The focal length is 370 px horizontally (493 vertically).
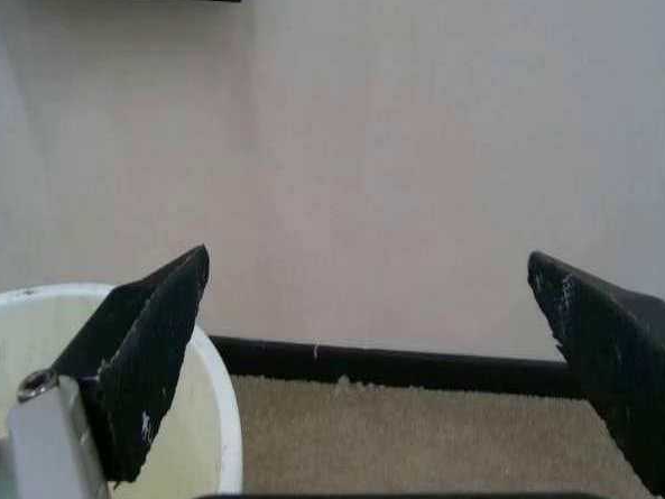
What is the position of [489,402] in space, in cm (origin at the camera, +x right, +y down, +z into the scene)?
(24.9, 18.1, 57.7)

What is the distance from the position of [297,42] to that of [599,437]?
23.60 inches

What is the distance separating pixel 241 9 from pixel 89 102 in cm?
20.9

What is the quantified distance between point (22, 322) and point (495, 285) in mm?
523

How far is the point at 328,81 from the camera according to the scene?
42.0 centimetres

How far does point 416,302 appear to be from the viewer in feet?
1.740

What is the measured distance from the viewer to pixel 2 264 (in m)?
0.516

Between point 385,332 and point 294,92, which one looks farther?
point 385,332

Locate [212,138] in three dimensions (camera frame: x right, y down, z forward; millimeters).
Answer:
(-149, -103, 447)

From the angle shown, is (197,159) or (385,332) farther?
(385,332)

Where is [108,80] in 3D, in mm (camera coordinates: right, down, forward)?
(-266, -150, 423)

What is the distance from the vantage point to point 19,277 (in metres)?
0.525

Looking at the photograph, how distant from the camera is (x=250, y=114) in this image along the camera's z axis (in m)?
0.436

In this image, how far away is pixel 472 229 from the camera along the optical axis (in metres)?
0.486

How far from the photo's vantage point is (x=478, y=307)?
0.532 meters

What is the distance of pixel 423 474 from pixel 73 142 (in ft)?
1.824

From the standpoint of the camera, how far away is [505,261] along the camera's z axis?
0.503m

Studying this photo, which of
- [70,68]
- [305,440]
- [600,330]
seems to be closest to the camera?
[600,330]

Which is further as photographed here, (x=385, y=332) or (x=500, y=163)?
(x=385, y=332)

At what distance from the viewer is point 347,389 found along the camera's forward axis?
0.572 meters

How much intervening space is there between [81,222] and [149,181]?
0.385 ft

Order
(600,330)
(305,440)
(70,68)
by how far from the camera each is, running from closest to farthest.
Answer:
(600,330), (70,68), (305,440)

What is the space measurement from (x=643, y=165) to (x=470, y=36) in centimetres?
25.7
